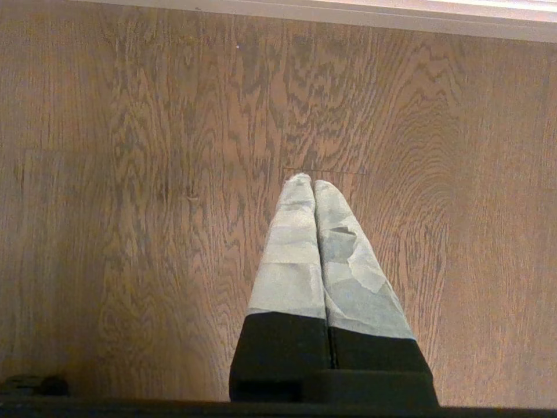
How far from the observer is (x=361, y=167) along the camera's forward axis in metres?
0.571

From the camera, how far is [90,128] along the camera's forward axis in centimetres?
55.9

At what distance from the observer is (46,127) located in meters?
0.557

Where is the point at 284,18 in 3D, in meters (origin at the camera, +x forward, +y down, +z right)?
(0.557, -0.283, 0.009)

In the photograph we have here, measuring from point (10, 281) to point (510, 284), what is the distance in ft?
2.545

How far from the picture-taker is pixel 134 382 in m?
0.579

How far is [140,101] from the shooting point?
1.834ft

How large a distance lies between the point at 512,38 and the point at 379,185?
297 millimetres

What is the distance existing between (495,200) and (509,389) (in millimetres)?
305

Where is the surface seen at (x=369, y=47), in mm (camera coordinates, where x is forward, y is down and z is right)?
(562, -242, 137)

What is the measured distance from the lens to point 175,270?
57.2cm

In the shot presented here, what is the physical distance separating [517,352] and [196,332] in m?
0.511

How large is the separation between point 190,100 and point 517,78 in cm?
49.9

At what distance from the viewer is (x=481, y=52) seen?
56.7 centimetres

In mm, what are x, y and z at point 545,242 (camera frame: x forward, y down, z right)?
(586, 54, 421)

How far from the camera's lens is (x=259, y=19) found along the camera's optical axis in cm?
55.7

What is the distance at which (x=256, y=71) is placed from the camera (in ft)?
1.840

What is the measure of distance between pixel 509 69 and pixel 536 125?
97 millimetres
